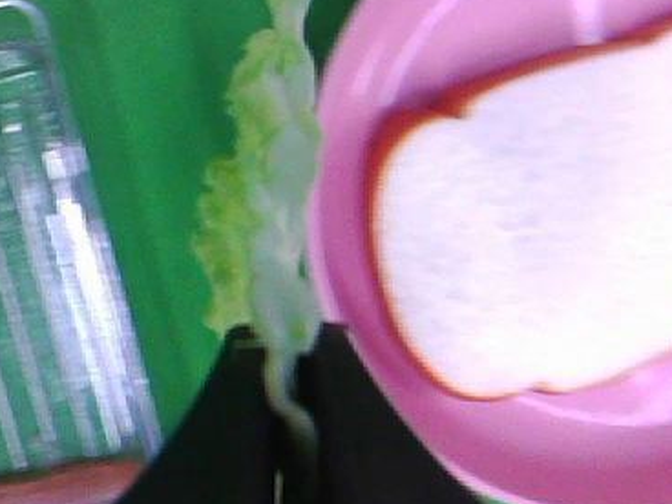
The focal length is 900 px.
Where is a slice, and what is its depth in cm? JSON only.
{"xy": [583, 214], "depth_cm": 26.8}
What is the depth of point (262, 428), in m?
0.090
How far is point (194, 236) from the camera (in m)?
0.284
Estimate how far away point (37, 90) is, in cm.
27.5
